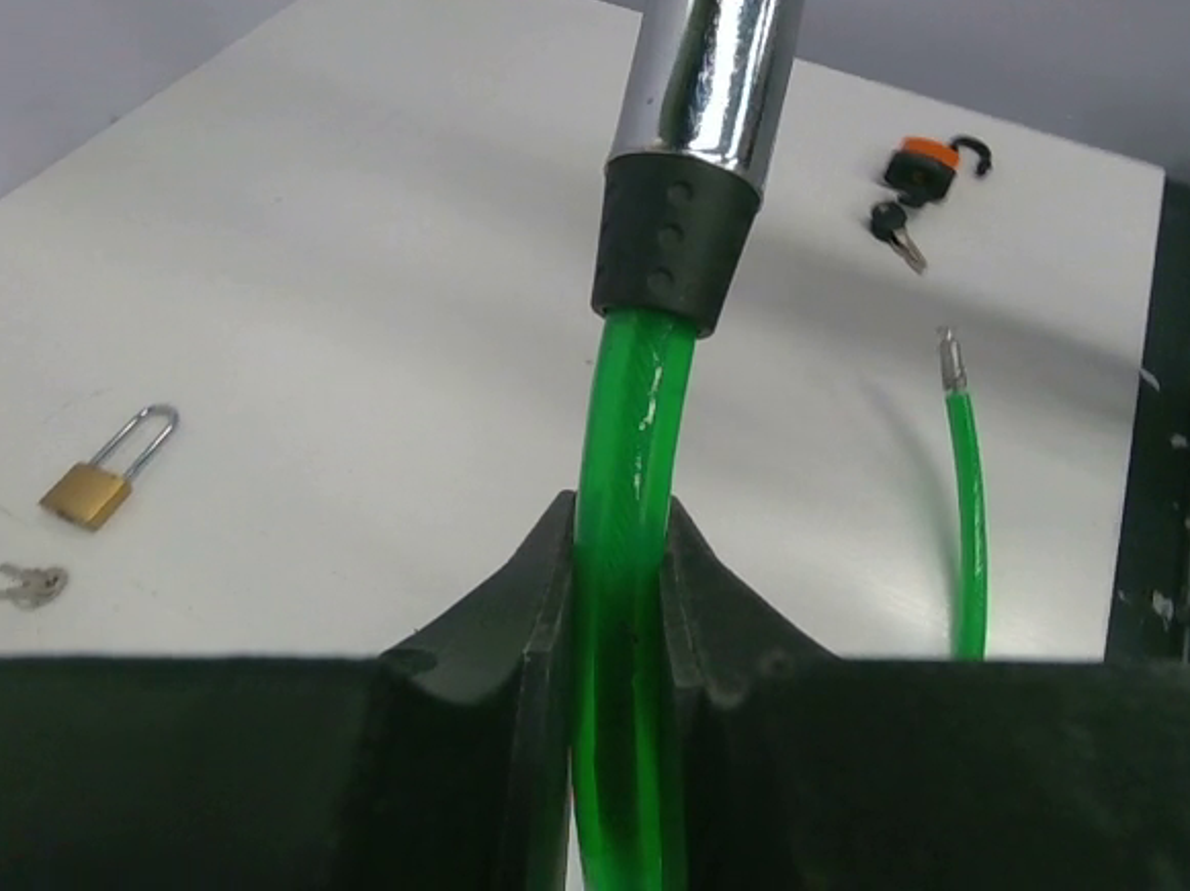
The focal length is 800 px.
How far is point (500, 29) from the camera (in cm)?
65.8
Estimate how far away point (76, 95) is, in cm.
52.9
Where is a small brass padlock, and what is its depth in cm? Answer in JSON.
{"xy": [91, 492], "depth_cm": 38.0}
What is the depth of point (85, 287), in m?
0.470
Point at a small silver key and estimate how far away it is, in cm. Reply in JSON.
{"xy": [41, 584], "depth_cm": 36.0}
